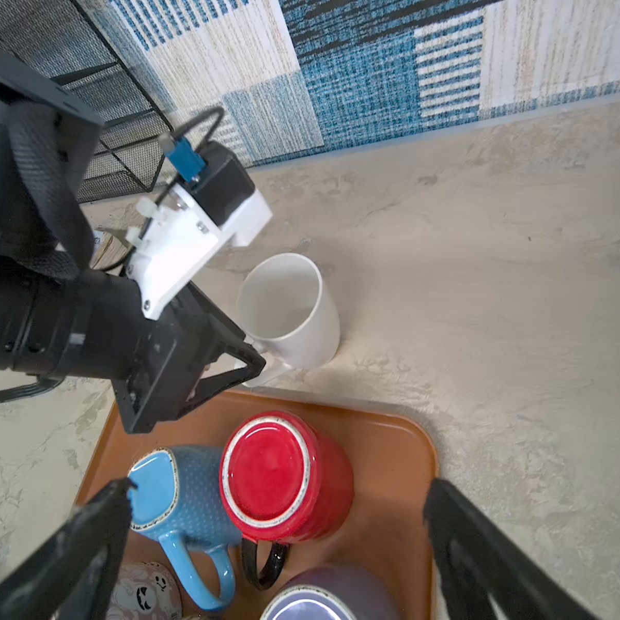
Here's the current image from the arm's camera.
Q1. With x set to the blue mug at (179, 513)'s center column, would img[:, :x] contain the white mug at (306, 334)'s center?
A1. no

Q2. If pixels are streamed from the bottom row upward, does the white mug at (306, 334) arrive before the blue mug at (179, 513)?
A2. no

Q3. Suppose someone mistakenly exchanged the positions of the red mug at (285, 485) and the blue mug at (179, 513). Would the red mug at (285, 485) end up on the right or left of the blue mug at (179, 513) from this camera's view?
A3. left

